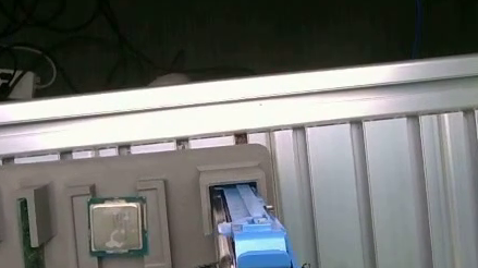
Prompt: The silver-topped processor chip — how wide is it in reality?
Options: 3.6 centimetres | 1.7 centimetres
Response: 3.6 centimetres

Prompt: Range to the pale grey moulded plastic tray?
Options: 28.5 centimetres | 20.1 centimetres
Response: 28.5 centimetres

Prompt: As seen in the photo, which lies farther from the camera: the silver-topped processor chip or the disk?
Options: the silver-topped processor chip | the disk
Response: the silver-topped processor chip

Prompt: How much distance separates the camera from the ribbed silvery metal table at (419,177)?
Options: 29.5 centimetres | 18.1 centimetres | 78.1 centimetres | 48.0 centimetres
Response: 29.5 centimetres

